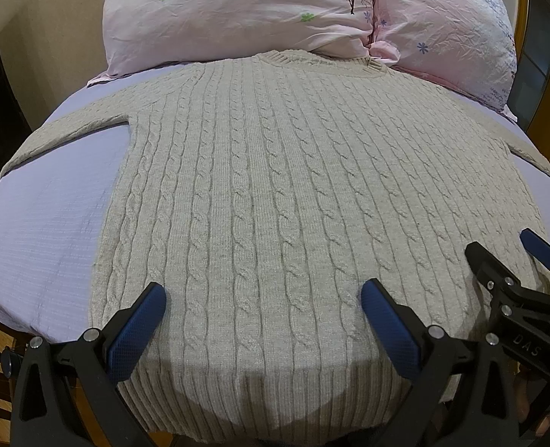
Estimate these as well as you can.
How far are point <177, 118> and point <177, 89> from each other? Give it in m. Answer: about 0.085 m
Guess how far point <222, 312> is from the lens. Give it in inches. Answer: about 4.1 in
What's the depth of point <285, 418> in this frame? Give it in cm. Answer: about 7.9 cm
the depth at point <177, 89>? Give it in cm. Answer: about 24.7 cm
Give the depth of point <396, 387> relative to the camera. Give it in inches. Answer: about 3.3 in
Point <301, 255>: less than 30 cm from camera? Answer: yep
